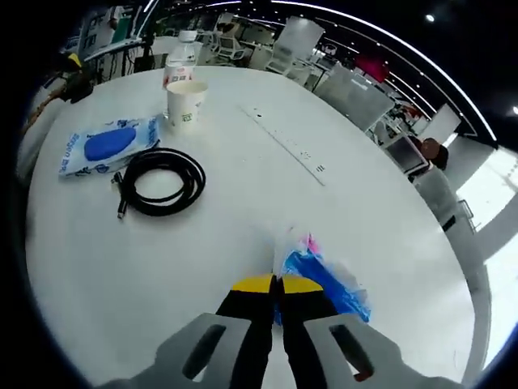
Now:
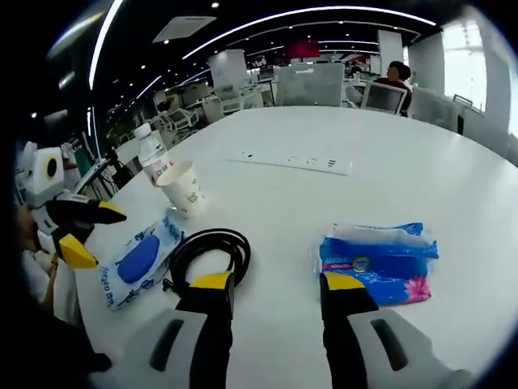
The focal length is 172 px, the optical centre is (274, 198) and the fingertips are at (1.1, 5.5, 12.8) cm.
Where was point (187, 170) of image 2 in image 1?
[199, 92]
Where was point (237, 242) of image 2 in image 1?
[196, 177]
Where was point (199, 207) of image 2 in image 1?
[187, 129]
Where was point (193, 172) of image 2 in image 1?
[202, 96]
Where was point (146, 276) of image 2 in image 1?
[105, 161]
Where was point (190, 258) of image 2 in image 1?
[150, 168]
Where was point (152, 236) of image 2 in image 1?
[132, 129]
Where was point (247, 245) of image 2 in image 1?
[202, 184]
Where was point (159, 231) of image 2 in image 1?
[140, 128]
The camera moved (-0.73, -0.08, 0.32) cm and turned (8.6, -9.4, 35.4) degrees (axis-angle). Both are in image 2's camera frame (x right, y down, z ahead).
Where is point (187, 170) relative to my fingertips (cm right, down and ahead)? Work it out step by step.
In image 1: (199, 92)
Lens distortion: too large to triangulate
Depth by eye ≈ 26.4 cm
Right of the camera ≈ -15.0 cm
Down from the camera ≈ -4.7 cm
From the fingertips = (right, down, depth) - fingertips = (-15.0, -4.7, 26.4) - (1.1, 5.5, 12.8) = (-16.1, -10.2, 13.6) cm
Is that point where the fingertips would close? no
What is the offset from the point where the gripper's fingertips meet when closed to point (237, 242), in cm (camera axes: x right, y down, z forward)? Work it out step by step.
In image 1: (196, 177)
Lens distortion: small
Corrected for the turn = (196, 177) rotated by (-8.6, 9.4, -35.4) degrees = (235, 240)
Parallax in x = 235 - 237 = -2 px, too small to triangulate
Depth by eye ≈ 21.9 cm
Right of the camera ≈ -4.9 cm
Down from the camera ≈ 5.9 cm
From the fingertips = (right, down, depth) - fingertips = (-4.9, 5.9, 21.9) - (1.1, 5.5, 12.8) = (-6.0, 0.4, 9.1) cm
Is that point where the fingertips would close? no
